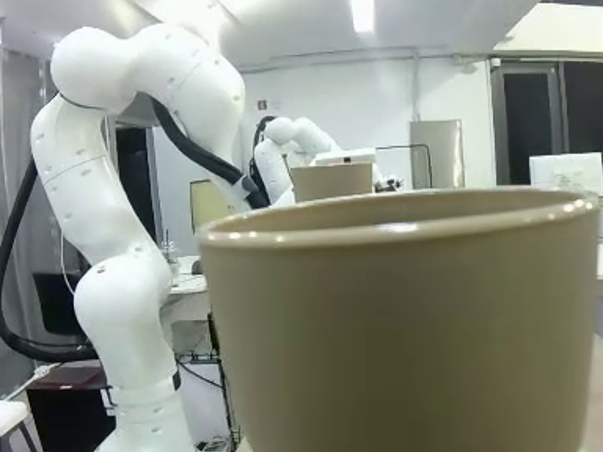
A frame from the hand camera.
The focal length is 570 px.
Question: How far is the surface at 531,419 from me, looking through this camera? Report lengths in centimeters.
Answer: I'd estimate 7.9cm.

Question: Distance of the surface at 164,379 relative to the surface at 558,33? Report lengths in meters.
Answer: My estimate is 5.544m.

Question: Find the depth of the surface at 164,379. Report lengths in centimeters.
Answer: Somewhere near 79.8cm.

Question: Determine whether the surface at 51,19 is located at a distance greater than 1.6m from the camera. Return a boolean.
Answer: True

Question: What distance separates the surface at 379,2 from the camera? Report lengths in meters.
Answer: Its depth is about 4.158m.

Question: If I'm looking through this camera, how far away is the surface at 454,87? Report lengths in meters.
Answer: 5.602m or so.

